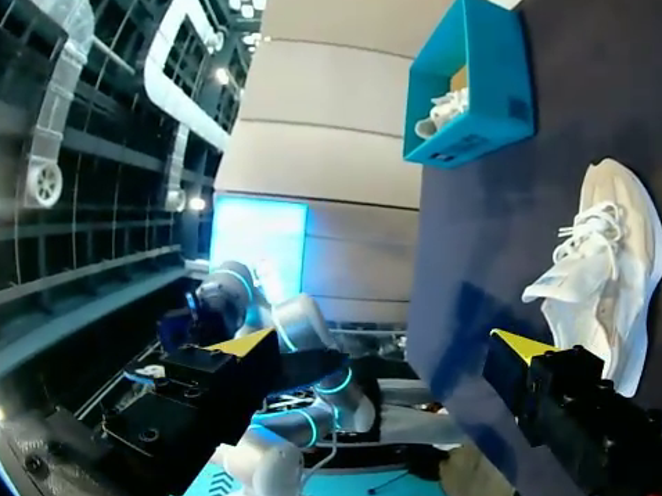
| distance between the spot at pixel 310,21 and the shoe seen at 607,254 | 2.69 m |
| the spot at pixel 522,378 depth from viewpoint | 0.07 m |
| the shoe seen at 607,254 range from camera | 0.18 m |
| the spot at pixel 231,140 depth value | 2.09 m |
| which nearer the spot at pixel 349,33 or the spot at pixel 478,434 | The spot at pixel 478,434 |
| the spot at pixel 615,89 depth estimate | 0.19 m |
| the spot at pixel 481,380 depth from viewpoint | 0.51 m |
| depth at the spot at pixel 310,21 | 1.97 m |
